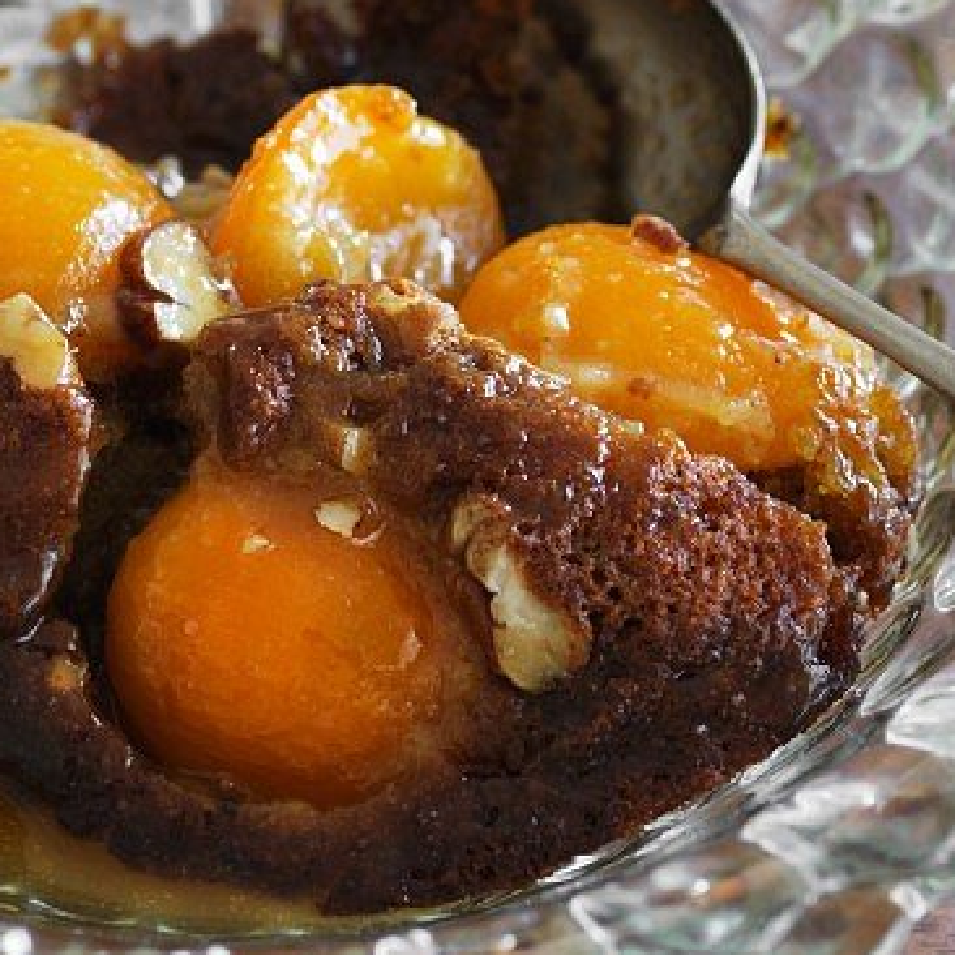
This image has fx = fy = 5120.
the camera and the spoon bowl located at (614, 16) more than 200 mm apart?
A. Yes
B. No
A. Yes
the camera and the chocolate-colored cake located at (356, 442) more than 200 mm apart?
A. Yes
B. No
A. Yes
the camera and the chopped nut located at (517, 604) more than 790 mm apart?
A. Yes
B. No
B. No
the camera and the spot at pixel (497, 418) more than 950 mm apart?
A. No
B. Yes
A. No
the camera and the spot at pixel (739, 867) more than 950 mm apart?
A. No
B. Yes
A. No
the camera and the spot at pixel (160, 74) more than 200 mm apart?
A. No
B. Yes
B. Yes
